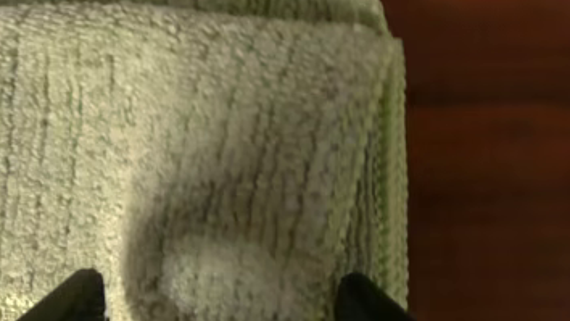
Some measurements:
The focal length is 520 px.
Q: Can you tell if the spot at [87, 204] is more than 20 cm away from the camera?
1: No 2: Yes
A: 1
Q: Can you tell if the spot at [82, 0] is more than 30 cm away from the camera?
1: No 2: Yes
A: 1
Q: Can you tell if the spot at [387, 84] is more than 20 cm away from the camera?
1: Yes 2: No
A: 2
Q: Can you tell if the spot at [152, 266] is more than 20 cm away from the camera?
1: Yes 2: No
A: 2
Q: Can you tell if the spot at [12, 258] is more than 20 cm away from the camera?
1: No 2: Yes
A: 1
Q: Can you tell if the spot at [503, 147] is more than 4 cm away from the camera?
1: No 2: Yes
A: 2
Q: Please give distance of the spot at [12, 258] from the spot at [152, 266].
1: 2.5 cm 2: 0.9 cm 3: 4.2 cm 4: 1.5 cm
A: 3
